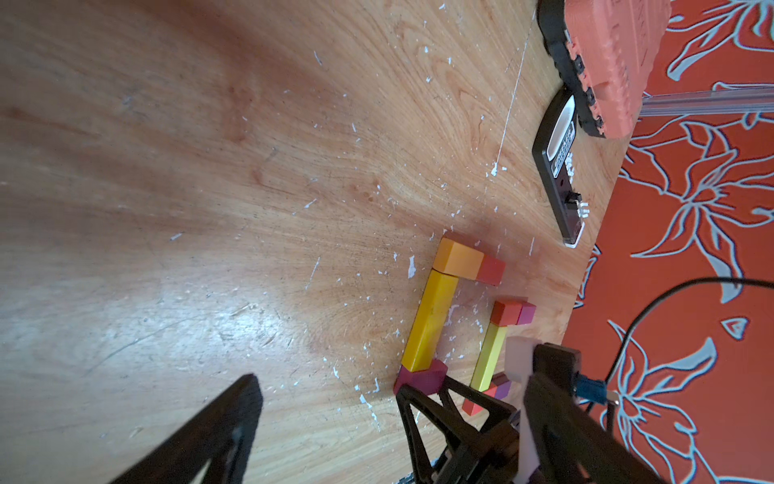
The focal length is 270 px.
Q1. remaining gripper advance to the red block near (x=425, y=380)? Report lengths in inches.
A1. About 4.6 inches.

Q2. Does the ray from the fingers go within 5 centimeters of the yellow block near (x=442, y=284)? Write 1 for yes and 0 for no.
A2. 0

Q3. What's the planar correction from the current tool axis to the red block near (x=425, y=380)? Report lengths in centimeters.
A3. Go 3.5 centimeters to the right and 15.6 centimeters down.

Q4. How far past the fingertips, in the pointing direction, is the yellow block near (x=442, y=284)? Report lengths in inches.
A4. Roughly 5.7 inches.

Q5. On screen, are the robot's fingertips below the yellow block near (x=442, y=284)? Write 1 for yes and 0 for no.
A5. 1.

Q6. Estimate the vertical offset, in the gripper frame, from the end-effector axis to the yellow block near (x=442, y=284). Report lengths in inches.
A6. It's 2.6 inches down.

